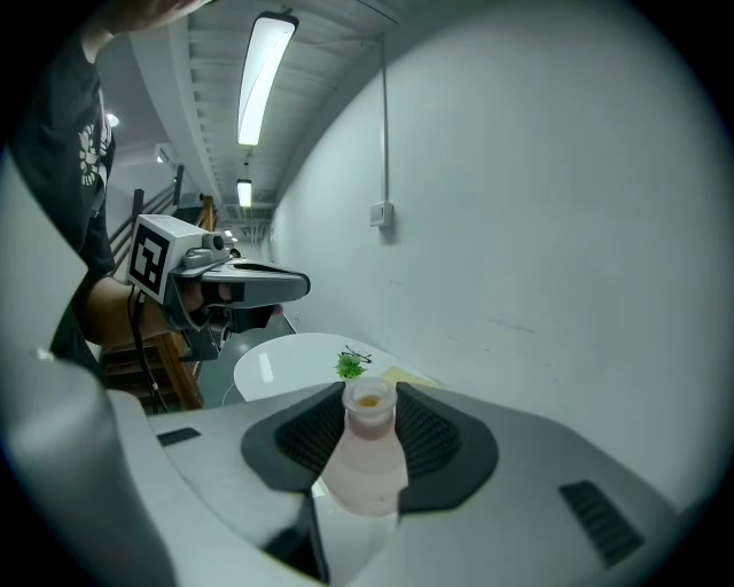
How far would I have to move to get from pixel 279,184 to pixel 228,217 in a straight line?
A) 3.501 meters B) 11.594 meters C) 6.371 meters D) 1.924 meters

D)

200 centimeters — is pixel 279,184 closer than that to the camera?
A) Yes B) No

B)

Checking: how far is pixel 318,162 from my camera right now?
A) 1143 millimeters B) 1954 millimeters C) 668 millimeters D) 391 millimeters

A)

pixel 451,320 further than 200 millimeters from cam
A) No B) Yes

B)

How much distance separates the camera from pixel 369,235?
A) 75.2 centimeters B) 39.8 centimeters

A)

